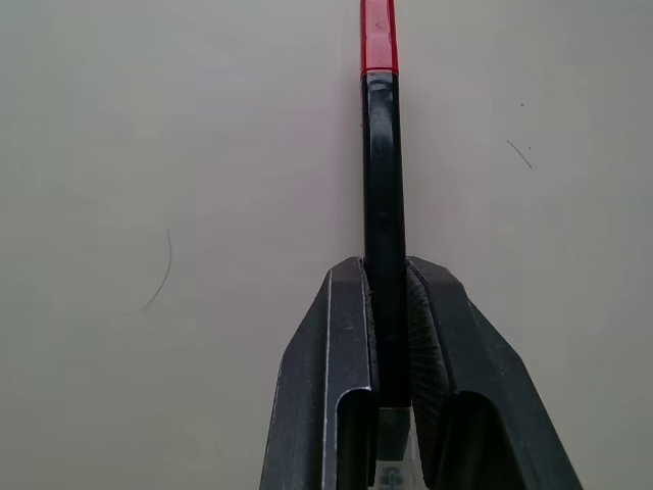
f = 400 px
### Can you tell how much farther the camera is from the spot at pixel (453, 212) than from the spot at pixel (332, 322)? Use a full sentence.
Along the viewing axis, the spot at pixel (453, 212) lies beyond the spot at pixel (332, 322) by 47 millimeters.

### Camera-to-spot at pixel (390, 424) range? Use a full sentence.
The picture puts the spot at pixel (390, 424) at a depth of 83 millimeters.

### Is the spot at pixel (387, 170) at less than 240 millimeters from the camera?
Yes

### quick q: the spot at pixel (429, 265) under 200 millimeters from the cam?
Yes

### Give me the range from the camera to the spot at pixel (366, 153). Use a full sentence.
Judging by eye, the spot at pixel (366, 153) is 98 millimeters from the camera.

### Estimate the distance between the camera and the spot at pixel (370, 189). Use a full sentence.
The spot at pixel (370, 189) has a depth from the camera of 96 millimeters.

